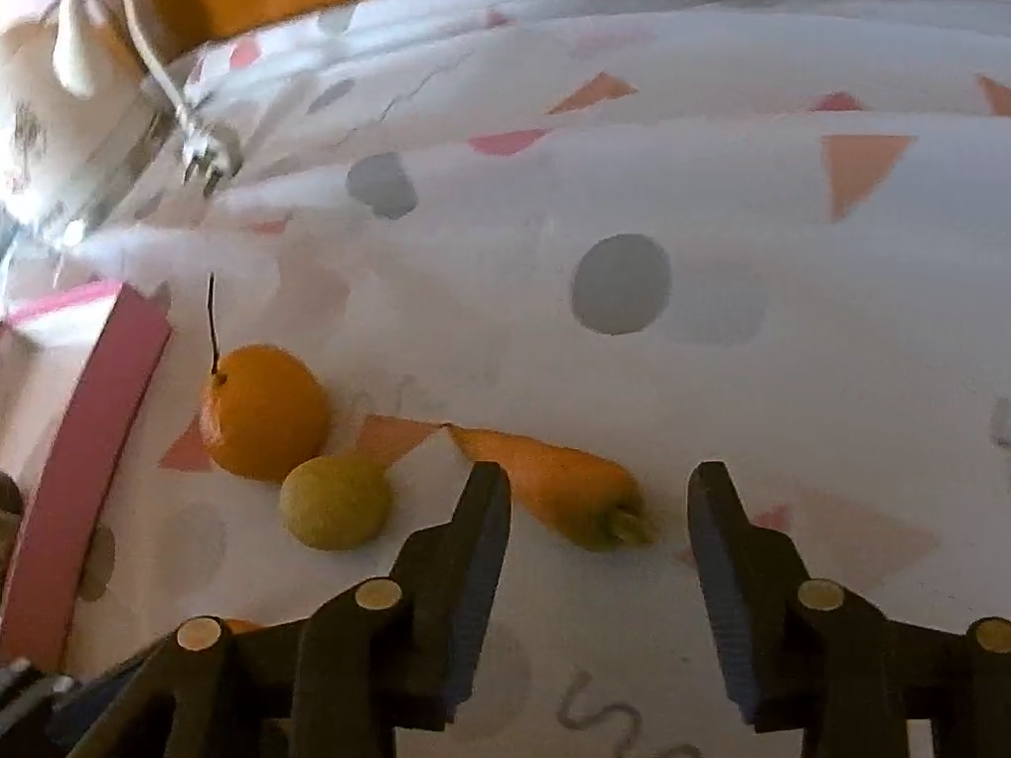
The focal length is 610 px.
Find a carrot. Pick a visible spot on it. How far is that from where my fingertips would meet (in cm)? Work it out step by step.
Where the fingertips would meet: at (602, 482), depth ≈ 12.9 cm
Carrot: at (586, 498), depth ≈ 12.2 cm
Forward = object depth - fingertip depth = 12.2 - 12.9 = -0.7 cm
Right of the fingertips ≈ -0.3 cm
Down from the fingertips ≈ 0.1 cm
Distance = sqrt(forward^2 + right^2 + down^2) = sqrt((-0.7)^2 + (-0.3)^2 + 0.1^2) = 0.8 cm
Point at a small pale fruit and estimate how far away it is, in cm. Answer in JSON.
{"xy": [332, 498], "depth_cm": 13.5}
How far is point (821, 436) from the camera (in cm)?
13.4
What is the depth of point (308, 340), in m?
0.19
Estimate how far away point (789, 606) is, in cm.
7.4
